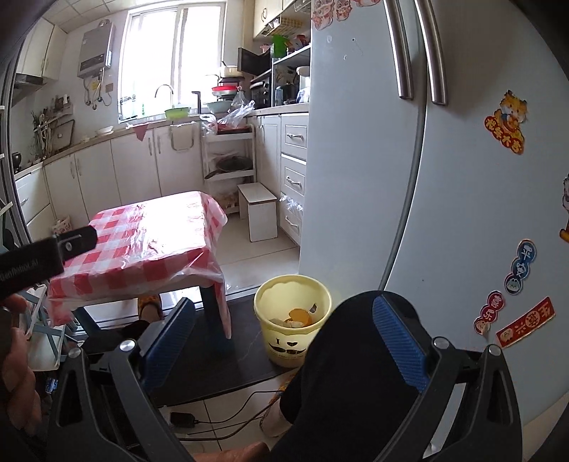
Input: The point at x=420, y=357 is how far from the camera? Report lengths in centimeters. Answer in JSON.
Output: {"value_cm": 6.1}
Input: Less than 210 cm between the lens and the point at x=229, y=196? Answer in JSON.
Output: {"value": true}
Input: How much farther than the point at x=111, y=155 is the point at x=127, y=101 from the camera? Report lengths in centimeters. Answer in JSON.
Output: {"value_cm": 22.5}
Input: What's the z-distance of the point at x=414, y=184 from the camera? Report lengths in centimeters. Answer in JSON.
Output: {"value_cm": 33.6}
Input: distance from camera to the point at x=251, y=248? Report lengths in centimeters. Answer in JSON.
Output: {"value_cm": 127.3}
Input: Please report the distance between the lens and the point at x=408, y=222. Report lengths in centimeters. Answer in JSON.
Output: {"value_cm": 36.3}
